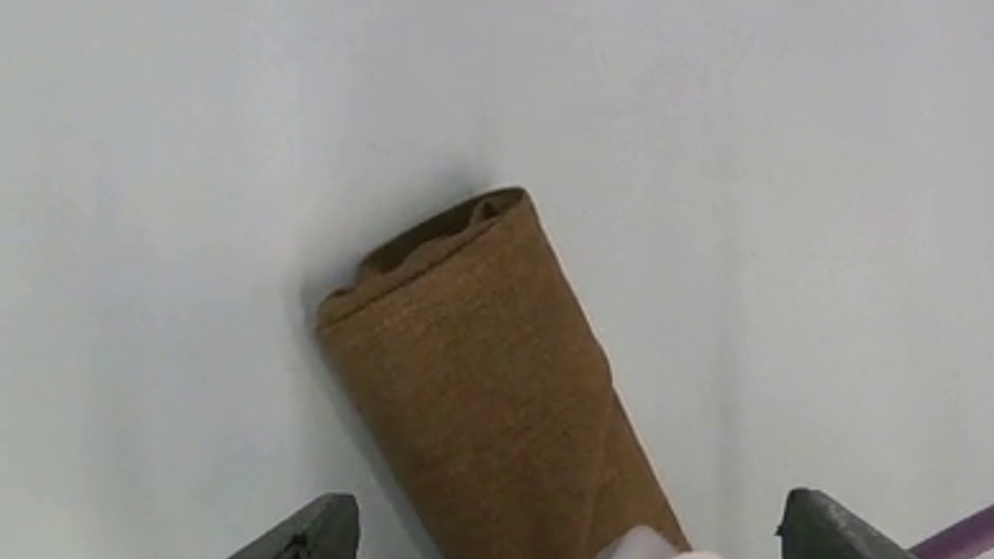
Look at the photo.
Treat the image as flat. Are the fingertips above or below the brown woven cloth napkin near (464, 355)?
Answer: Below
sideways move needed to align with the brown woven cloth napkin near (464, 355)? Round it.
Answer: Left by 3 cm
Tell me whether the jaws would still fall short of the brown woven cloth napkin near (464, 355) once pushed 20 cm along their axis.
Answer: Nope
